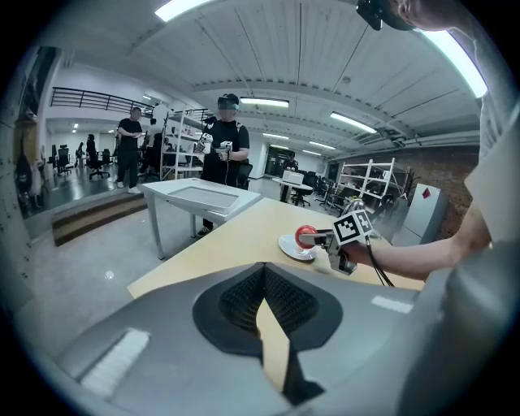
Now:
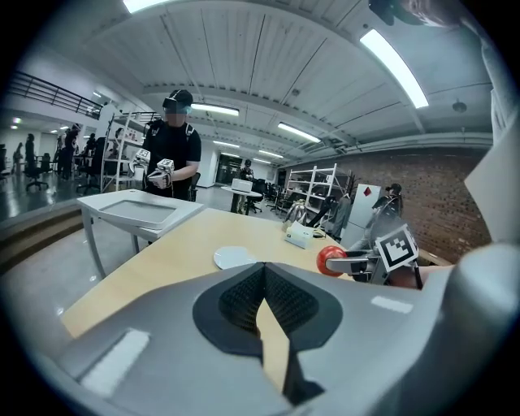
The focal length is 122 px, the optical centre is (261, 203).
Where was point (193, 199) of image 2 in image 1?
[247, 189]
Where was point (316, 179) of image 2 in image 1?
[371, 175]
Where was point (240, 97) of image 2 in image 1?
[289, 88]
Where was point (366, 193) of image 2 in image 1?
[424, 195]
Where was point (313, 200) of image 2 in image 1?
[366, 198]
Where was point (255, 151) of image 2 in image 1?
[305, 142]
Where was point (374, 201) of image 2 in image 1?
[432, 205]
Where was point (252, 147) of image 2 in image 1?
[302, 138]
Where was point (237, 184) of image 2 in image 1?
[288, 176]
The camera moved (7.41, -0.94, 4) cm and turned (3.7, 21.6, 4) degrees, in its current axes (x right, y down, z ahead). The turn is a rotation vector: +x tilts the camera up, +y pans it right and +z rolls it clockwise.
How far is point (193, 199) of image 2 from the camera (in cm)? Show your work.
Same point in image 1: (247, 189)
Lens distortion: too large to triangulate
Estimated depth: about 241.0 cm
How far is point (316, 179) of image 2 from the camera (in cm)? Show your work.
Same point in image 1: (371, 175)
Lens distortion: too large to triangulate
Estimated depth: about 414.7 cm
